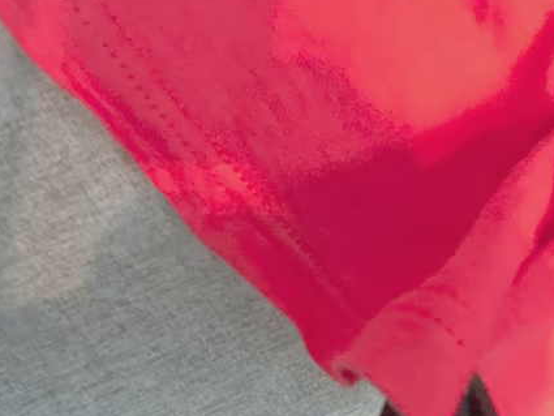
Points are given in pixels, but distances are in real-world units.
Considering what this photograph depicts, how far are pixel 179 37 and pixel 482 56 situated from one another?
0.07 m

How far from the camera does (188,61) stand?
14.9 cm

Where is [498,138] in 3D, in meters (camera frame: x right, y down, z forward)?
(0.056, -0.018, 0.161)

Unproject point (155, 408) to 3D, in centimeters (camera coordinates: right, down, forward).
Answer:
(-3.1, 5.2, 17.4)

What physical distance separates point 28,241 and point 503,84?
11.5cm

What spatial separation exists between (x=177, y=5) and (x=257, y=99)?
0.078 ft

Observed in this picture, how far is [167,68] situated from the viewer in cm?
14.9

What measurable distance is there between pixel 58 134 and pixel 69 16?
0.02 metres

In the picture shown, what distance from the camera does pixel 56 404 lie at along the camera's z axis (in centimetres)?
16.9

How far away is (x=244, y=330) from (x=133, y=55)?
0.228 feet

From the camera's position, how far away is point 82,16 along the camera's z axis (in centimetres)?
14.5

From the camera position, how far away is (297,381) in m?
0.18

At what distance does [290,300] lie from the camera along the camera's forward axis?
0.529 feet

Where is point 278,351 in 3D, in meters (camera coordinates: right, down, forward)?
(0.000, 0.039, 0.176)

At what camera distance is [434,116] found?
0.16m

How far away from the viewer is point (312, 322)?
16.2 cm

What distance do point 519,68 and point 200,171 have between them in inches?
3.20

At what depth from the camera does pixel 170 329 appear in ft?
0.55
